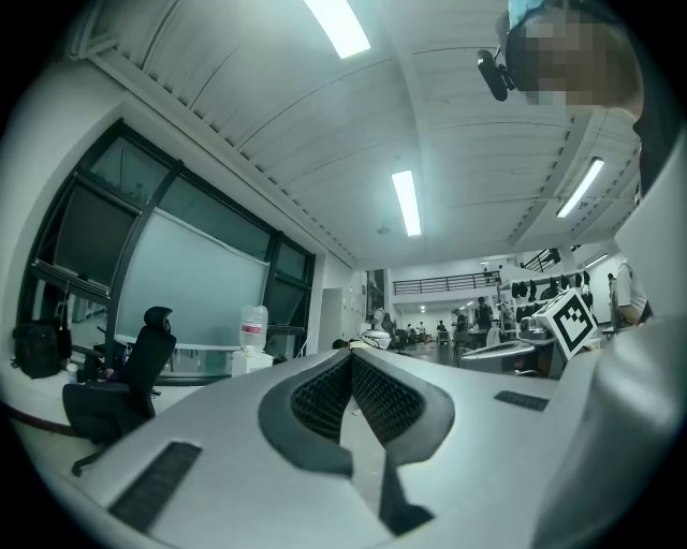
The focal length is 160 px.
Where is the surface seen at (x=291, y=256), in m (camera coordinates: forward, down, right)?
(2.902, -0.290, -0.998)

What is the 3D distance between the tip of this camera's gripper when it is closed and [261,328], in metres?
1.649

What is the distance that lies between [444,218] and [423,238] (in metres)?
0.679

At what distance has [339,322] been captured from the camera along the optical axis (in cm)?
255.0

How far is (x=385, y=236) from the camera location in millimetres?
3010

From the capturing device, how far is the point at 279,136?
1.295m

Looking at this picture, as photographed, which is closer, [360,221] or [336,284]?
[360,221]

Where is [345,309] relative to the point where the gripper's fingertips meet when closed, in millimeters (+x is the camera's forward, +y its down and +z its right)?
(2585, 571, -16)

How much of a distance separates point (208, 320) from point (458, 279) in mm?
5624

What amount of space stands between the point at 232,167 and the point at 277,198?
2.340 feet

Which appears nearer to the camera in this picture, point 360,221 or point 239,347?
point 239,347

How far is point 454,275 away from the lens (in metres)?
4.270

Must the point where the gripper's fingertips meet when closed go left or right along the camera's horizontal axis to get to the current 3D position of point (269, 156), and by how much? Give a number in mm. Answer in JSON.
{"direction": "left", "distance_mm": 863}

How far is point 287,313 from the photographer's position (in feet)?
8.941

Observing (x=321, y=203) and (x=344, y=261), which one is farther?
(x=344, y=261)

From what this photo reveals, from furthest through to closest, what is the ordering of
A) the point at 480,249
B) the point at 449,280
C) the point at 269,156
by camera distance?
the point at 449,280, the point at 480,249, the point at 269,156

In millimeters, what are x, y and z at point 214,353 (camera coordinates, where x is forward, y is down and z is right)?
(1512, 971, -1572)

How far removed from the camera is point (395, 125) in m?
1.158

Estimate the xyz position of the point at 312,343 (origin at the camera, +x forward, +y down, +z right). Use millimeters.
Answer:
(2623, 1224, -559)

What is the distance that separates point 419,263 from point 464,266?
2.167 meters

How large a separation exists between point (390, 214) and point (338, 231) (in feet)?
3.232

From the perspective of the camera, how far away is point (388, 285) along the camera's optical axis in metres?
4.565

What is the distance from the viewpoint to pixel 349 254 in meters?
3.829

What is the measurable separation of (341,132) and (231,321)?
240.5cm

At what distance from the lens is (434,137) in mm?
1191

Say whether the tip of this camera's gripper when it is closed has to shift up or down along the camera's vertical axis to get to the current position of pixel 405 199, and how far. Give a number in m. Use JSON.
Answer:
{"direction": "up", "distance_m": 0.846}

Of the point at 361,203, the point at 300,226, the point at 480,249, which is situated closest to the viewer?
the point at 361,203
